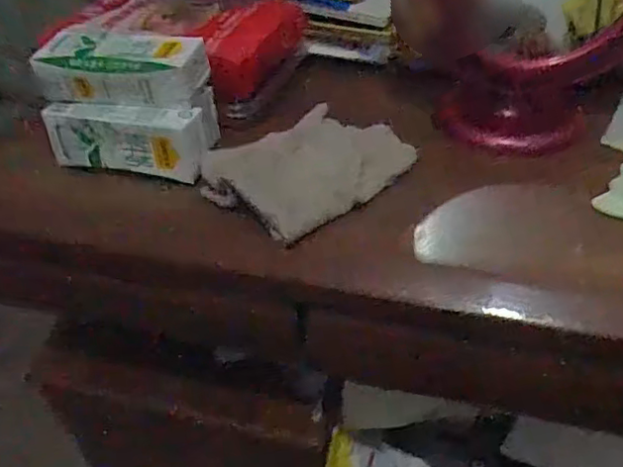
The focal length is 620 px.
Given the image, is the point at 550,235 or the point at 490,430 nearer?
the point at 550,235

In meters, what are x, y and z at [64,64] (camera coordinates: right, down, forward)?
(-0.181, -0.124, 0.464)

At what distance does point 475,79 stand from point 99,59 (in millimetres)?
308

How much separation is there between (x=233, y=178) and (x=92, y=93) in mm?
136

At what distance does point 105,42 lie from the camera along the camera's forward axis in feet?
1.556

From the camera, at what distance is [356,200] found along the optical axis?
0.449 metres

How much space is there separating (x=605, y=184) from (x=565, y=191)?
0.034 meters

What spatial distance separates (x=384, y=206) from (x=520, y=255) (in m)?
0.103

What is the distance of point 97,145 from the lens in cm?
48.1

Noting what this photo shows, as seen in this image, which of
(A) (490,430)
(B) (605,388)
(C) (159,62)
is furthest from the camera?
(A) (490,430)

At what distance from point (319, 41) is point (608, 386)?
42.4 cm

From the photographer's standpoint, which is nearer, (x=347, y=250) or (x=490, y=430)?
(x=347, y=250)

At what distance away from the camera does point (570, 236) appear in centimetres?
42.8

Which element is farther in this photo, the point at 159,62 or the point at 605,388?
the point at 159,62

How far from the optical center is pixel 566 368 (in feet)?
1.348

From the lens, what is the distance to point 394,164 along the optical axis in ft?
1.561

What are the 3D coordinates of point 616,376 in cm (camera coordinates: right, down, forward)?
(20.0, 9.4, 39.8)

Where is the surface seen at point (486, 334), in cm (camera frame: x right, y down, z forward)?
(12.3, 7.1, 43.1)

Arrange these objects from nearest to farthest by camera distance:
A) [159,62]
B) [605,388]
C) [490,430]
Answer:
[605,388]
[159,62]
[490,430]

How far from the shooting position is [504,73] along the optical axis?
1.741 ft

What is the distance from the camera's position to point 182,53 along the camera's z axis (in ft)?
1.477

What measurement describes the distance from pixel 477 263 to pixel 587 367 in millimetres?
99

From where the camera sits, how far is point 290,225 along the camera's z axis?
427mm
